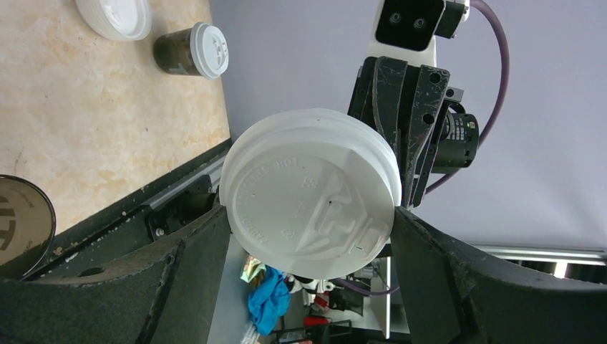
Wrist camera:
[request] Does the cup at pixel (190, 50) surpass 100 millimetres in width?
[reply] Nope
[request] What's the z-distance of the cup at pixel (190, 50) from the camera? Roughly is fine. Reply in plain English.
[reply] About 484 millimetres from the camera.
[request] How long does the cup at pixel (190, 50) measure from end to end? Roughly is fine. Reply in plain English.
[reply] About 118 millimetres, I think.
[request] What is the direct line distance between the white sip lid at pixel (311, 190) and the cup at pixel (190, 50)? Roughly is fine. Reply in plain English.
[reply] That's roughly 438 millimetres.
